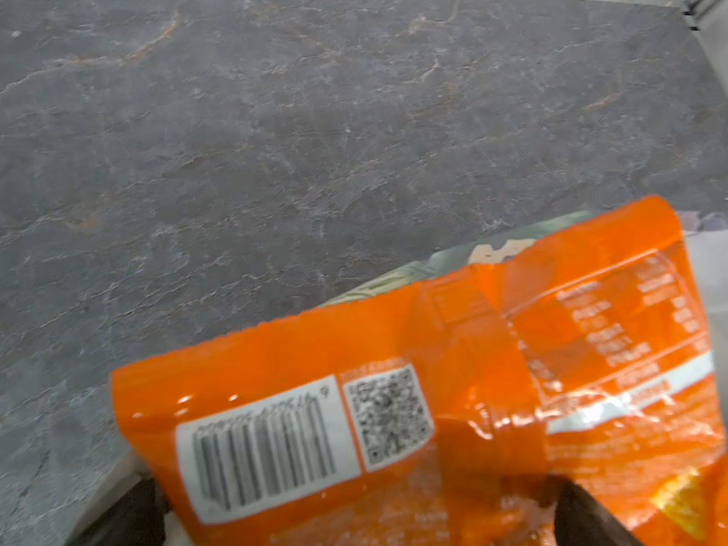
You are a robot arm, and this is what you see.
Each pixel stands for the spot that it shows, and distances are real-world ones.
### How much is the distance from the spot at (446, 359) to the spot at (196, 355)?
Around 0.05 m.

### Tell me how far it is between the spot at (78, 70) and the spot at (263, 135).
Around 0.17 m.

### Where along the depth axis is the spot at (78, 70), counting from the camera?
Around 0.36 m.

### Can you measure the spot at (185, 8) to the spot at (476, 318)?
Around 0.46 m.

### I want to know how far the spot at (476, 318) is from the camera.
Around 0.09 m.

